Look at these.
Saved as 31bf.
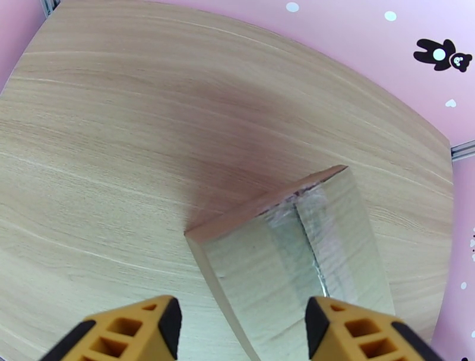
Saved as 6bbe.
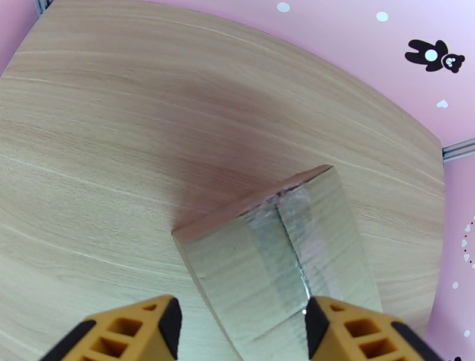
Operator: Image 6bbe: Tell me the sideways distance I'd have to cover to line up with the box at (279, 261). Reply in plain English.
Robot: 24 millimetres to the right to line up with the box at (279, 261).
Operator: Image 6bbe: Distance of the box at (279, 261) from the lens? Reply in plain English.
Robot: About 162 millimetres.
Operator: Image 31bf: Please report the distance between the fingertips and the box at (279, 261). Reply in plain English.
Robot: That's about 72 millimetres.
